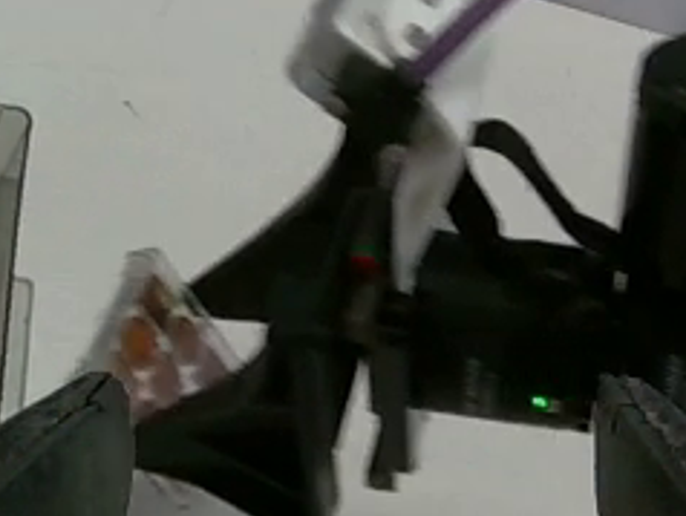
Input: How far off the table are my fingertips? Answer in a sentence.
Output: I'd estimate 34.6 cm.
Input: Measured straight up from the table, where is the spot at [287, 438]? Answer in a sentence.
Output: Its height is 19.5 cm.
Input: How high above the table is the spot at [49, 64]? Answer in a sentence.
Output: Its height is 0.0 cm.
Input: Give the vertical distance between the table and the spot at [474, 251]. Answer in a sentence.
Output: Its height is 24.0 cm.
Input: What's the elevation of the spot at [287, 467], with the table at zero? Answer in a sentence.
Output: Its height is 18.3 cm.
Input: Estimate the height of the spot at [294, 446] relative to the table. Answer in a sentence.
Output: Its height is 19.5 cm.
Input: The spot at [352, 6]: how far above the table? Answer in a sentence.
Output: Its height is 29.1 cm.
